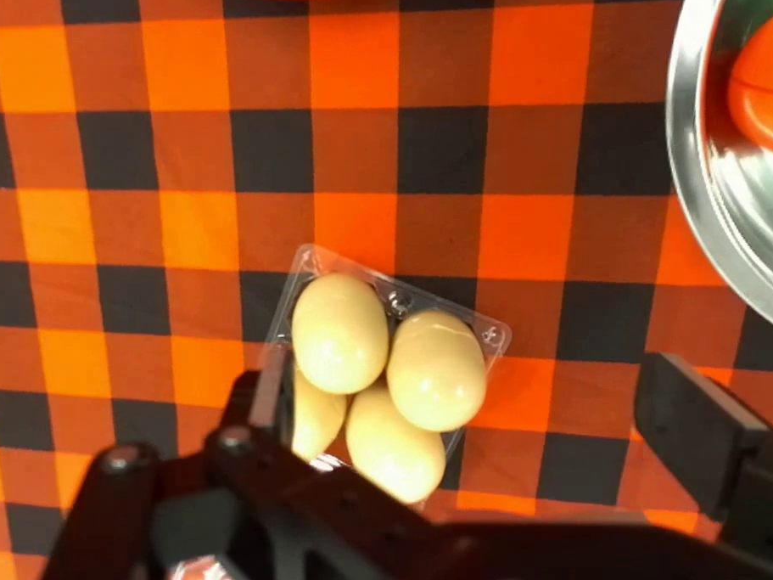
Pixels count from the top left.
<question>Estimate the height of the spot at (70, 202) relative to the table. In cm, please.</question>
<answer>0.0 centimetres.</answer>
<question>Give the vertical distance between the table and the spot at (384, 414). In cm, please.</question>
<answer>4.6 centimetres.</answer>
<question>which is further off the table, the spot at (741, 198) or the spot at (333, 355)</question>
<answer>The spot at (333, 355).</answer>
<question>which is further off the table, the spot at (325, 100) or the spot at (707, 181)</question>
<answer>The spot at (707, 181).</answer>
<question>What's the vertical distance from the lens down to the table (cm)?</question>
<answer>29.9 centimetres.</answer>
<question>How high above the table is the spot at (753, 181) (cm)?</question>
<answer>1.6 centimetres.</answer>
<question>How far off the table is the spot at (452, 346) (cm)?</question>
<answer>4.6 centimetres.</answer>
